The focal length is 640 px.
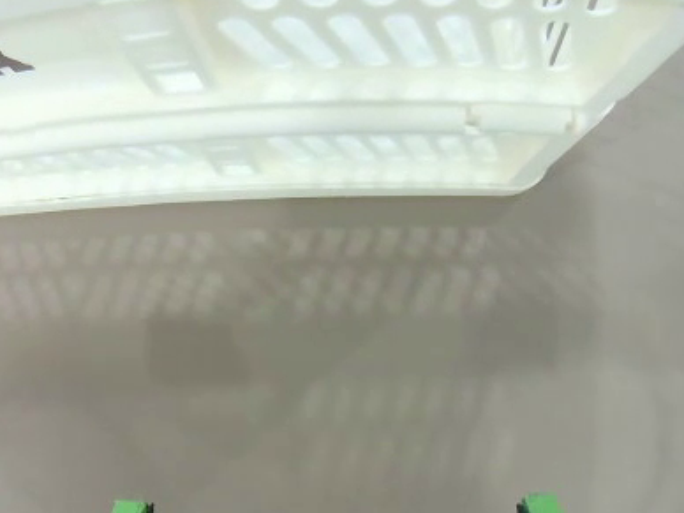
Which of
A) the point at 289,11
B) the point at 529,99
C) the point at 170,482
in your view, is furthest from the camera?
the point at 170,482

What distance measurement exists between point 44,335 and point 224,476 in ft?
0.310

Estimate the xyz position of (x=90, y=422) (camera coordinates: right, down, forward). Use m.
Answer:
(-0.101, 0.065, 0.237)

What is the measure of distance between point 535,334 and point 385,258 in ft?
0.216

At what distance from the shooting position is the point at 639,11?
112 mm

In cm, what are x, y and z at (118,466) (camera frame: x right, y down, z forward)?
(-8.9, 8.3, 23.4)

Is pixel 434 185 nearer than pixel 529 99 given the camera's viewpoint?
No

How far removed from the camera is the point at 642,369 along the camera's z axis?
9.41 inches

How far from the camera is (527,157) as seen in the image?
7.90 inches

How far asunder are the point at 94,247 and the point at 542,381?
0.187 metres

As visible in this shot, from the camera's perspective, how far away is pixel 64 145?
0.526 ft

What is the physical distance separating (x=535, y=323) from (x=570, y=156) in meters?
0.071

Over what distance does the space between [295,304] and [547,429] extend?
0.362 feet

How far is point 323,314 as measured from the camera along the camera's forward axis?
0.243m

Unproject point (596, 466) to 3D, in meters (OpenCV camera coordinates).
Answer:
(0.104, 0.081, 0.234)

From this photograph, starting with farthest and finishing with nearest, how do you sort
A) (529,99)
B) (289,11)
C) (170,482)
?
(170,482) → (529,99) → (289,11)

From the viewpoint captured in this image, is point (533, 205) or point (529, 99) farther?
point (533, 205)

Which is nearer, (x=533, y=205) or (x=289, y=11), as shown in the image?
(x=289, y=11)

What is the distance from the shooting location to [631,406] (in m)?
0.237

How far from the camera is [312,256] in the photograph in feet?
0.806

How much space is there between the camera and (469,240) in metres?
0.246

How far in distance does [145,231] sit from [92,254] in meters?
0.024

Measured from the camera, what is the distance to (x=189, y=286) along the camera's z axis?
244 mm
